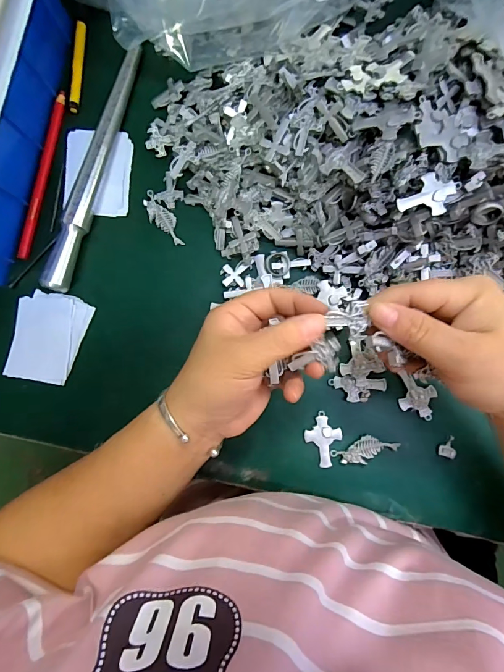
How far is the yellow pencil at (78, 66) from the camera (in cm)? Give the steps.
Opposite edges: (81, 21), (73, 114)
True span across the line of sight ≈ 8.9 cm
Span in the image = √((81 − 73)² + (114 − 21)²) = 93 px
Focal length ≈ 360 px
Depth = focal length × true span / span in the image = 360 × 8.9 / 93 = 34.5 cm
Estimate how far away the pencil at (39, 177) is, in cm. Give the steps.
Opposite edges: (63, 91), (21, 259)
True span across the line of sight ≈ 16.1 cm
Span in the image = √((63 − 21)² + (259 − 91)²) = 173 px
Depth = focal length × true span / span in the image = 360 × 16.1 / 173 = 33.5 cm
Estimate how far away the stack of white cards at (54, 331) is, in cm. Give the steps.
Opposite edges: (61, 293), (40, 382)
True span across the line of sight ≈ 8.3 cm
Span in the image = √((61 − 40)² + (382 − 293)²) = 91 px
Depth = focal length × true span / span in the image = 360 × 8.3 / 91 = 32.8 cm
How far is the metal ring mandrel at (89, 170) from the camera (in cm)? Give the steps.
Opposite edges: (136, 48), (52, 292)
True span across the line of sight ≈ 23.5 cm
Span in the image = √((136 − 52)² + (292 − 48)²) = 258 px
Depth = focal length × true span / span in the image = 360 × 23.5 / 258 = 32.8 cm
